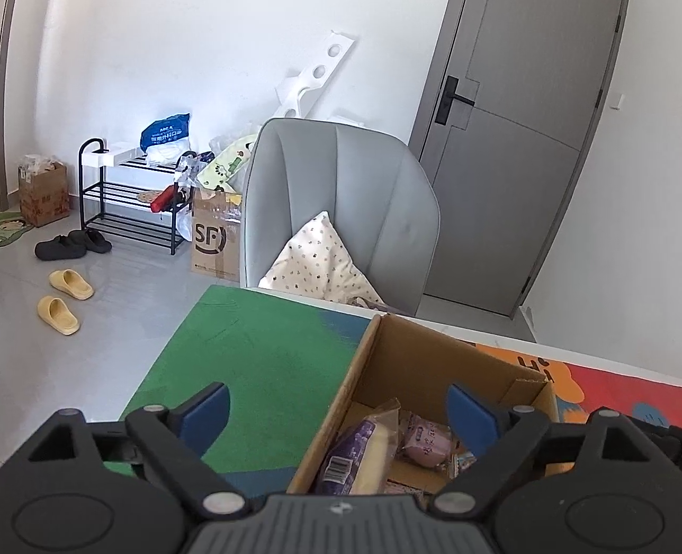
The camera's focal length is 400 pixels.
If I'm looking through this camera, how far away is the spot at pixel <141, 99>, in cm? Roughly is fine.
about 164 centimetres
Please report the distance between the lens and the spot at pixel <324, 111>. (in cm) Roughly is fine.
about 163 centimetres
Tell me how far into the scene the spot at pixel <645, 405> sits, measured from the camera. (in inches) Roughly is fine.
about 17 inches
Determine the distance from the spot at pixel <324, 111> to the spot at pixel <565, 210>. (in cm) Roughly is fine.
about 124 centimetres
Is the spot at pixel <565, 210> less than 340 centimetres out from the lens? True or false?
true
